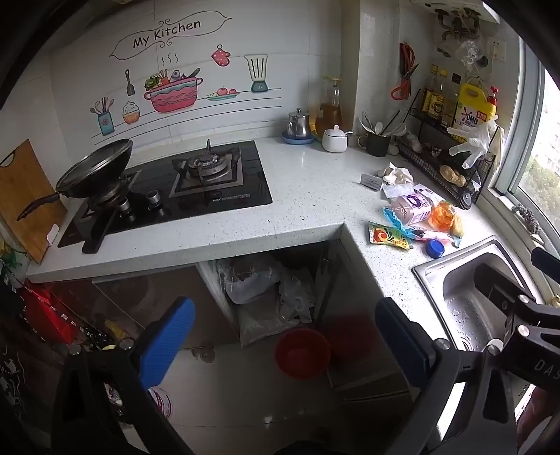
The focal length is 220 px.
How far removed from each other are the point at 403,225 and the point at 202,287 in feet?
1.769

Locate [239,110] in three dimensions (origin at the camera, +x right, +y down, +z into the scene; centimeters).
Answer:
(-16.7, -48.4, 72.0)

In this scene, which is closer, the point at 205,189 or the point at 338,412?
the point at 205,189

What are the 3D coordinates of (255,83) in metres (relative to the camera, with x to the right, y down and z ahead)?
(-0.103, -0.569, 0.656)

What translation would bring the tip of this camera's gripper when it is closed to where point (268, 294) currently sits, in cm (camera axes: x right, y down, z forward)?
(-5.8, 21.4, 73.6)

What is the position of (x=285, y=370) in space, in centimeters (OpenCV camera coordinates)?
(1.4, 60.4, 80.9)

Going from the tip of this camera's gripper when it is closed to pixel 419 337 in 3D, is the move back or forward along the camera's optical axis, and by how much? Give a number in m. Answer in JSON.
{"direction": "back", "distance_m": 0.063}

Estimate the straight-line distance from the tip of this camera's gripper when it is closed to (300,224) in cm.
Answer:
32.0

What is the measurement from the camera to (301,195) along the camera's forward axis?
0.516m

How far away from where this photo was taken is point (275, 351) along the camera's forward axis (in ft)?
2.578

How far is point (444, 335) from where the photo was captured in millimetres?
249

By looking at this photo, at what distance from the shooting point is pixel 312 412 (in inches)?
28.34

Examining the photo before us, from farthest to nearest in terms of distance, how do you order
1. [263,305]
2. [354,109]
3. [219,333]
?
1. [263,305]
2. [219,333]
3. [354,109]

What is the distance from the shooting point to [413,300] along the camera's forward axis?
305mm

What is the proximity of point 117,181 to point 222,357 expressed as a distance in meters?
0.915

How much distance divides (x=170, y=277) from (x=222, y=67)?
0.728 m

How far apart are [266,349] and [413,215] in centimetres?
90.2

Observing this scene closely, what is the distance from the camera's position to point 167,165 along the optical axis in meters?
0.657

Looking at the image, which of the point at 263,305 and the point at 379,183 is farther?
the point at 263,305

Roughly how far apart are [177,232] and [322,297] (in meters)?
0.517

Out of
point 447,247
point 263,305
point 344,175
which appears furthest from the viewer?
point 263,305

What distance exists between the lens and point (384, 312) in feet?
0.308

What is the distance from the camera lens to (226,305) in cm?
70.8

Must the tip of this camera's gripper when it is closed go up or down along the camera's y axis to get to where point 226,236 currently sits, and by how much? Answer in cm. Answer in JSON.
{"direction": "up", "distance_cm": 3.2}

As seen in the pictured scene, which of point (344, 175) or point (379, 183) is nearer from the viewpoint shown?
point (379, 183)

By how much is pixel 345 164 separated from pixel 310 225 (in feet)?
1.055

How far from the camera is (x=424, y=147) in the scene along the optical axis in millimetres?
615
